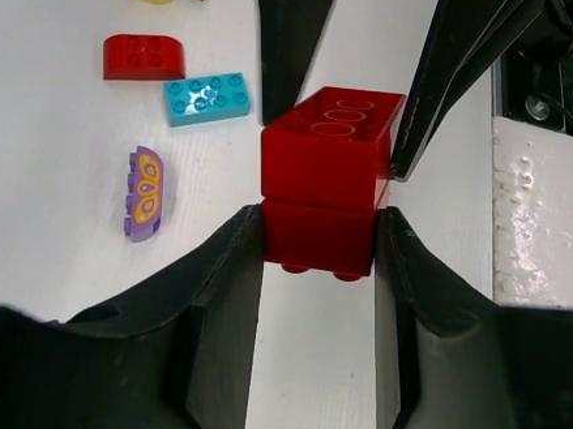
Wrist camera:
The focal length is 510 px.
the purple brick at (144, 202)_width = 0.8 in
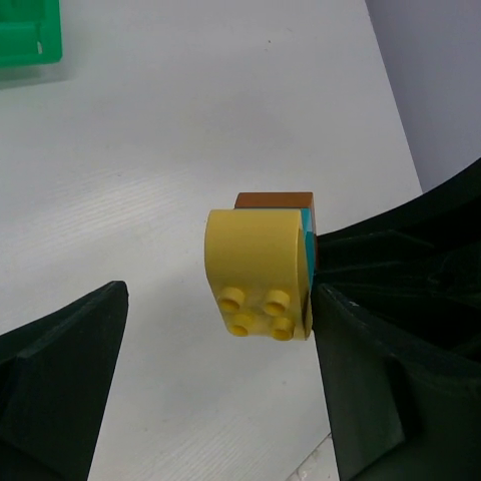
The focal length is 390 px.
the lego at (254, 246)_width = 1.4 in
